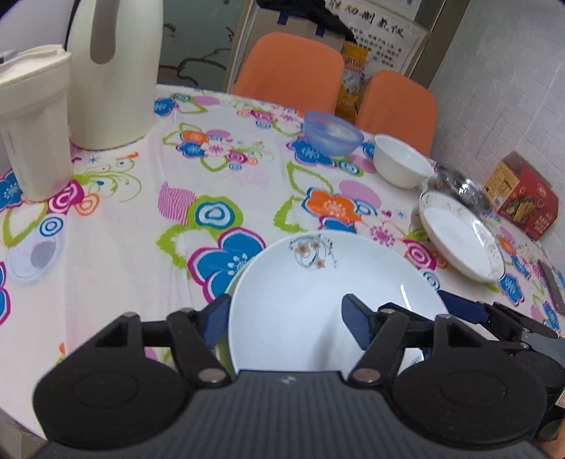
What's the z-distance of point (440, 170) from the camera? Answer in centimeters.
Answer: 44.5 cm, roughly.
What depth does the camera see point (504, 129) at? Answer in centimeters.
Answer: Its depth is about 69.8 cm.
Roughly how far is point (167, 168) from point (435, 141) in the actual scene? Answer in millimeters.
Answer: I'd say 1290 mm.
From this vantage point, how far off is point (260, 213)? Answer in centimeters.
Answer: Around 25.9 cm.
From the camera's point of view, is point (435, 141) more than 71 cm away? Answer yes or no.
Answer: yes
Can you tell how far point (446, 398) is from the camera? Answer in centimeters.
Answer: Approximately 4.5 cm.
